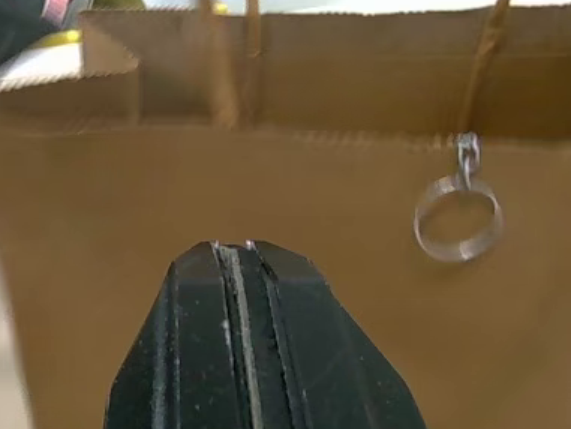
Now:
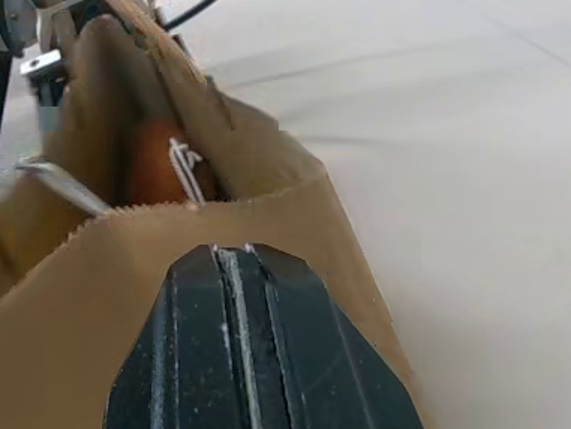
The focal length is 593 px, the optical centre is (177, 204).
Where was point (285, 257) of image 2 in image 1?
on the gripper
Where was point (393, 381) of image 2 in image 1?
on the gripper
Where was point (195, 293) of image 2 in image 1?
on the gripper
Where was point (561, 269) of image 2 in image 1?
out of view
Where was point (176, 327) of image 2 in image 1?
on the gripper
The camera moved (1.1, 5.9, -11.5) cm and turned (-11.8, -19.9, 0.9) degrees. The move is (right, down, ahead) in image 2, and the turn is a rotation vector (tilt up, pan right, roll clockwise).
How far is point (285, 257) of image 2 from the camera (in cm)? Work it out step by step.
In image 1: it moves with the camera, so can't triangulate
Depth by eye: about 8.2 cm
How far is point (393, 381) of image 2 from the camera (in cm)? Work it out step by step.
In image 1: it moves with the camera, so can't triangulate
Depth by eye: about 6.5 cm
